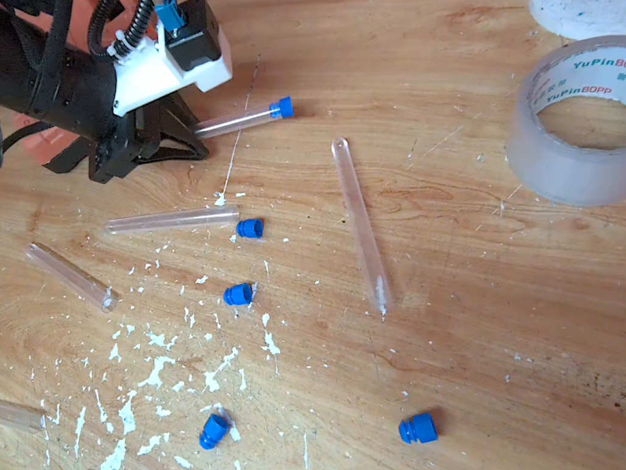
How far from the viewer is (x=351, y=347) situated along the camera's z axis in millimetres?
298

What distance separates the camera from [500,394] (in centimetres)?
26.5

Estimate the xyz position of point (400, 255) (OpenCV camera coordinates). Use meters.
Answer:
(0.064, 0.016, 0.320)

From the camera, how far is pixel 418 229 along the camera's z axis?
12.85 inches

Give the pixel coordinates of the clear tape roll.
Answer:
(604,164)

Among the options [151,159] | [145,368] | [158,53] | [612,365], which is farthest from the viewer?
[151,159]

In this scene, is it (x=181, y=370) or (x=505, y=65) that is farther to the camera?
(x=505, y=65)

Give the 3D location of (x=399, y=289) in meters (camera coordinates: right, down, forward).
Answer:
(0.061, 0.039, 0.308)

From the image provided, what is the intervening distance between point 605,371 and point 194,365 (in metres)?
0.276

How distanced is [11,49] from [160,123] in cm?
12.2

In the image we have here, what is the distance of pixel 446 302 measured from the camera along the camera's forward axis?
0.297 metres

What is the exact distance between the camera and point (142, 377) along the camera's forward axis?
0.325 meters

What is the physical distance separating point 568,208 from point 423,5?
9.34 inches

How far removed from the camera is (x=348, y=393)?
28.4 centimetres

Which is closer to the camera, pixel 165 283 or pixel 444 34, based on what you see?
pixel 165 283

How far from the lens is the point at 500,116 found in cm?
35.3

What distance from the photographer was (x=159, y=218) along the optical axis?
0.390 metres

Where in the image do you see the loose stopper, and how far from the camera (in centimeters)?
[417, 430], 25.4 centimeters

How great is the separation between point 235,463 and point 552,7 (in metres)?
0.421
